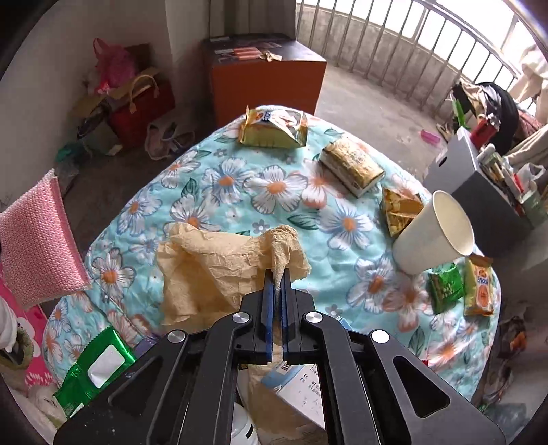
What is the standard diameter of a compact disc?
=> A standard compact disc is 12 centimetres in diameter.
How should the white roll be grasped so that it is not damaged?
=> It should be held gently around its sides, without squeezing hard enough to crush it.
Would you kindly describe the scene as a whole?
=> The scene appears to be an untidy indoor space viewed from above, centred on a surface with a light blue floral covering. Various small packages and crumpled material are scattered across it, while bags and other belongings lie around it. A metal railing is visible in the background.
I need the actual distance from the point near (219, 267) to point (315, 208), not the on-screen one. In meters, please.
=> 0.140
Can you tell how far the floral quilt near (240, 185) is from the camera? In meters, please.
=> 0.228
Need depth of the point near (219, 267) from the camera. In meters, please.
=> 0.108
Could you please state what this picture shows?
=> The picture shows a cluttered surface with a floral covering, seen from above, with assorted packets, a white roll and crumpled brown material on it, and part of a dark gripper in the foreground.
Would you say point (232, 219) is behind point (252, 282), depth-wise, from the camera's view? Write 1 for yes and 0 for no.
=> 1
